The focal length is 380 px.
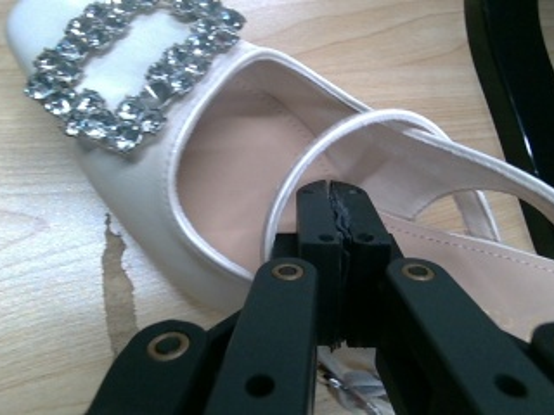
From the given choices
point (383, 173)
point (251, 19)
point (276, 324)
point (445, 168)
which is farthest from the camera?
point (251, 19)

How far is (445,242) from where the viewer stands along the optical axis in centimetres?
11.4

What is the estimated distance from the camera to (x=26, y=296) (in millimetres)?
121

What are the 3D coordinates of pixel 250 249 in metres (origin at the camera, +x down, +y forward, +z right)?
(0.015, 0.132, -0.009)

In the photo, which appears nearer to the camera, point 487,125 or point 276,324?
point 276,324

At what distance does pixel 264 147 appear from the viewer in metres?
0.15

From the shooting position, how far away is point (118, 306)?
126 mm

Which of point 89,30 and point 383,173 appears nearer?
point 89,30

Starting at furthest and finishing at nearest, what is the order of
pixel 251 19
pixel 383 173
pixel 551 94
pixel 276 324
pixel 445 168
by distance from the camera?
pixel 551 94 → pixel 251 19 → pixel 383 173 → pixel 445 168 → pixel 276 324

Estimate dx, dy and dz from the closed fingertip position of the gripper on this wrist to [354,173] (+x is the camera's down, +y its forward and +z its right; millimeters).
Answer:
(-14, 25, 14)

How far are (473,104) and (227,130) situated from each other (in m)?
0.13

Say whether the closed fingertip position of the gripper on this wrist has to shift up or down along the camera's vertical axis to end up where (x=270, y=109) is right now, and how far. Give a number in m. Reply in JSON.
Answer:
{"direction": "up", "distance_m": 0.040}

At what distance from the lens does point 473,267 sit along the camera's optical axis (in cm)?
10.8

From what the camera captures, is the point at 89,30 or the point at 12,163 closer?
the point at 89,30

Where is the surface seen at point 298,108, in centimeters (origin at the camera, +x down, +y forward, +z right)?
(-3.8, 14.3, 0.8)

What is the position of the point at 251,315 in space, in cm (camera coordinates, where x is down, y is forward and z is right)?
(1.8, 6.3, -0.4)

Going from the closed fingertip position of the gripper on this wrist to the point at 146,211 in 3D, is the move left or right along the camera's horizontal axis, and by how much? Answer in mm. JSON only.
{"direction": "left", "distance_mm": 52}

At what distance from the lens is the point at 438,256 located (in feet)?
0.38

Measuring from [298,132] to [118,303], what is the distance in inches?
3.57

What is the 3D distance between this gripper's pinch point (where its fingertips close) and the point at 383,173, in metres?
0.03

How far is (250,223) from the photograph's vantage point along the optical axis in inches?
5.37

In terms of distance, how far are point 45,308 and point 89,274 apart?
0.02m

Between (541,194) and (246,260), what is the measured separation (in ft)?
0.29

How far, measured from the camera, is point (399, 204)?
0.431ft

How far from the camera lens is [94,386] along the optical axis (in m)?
0.12

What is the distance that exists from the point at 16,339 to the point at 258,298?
0.09 meters
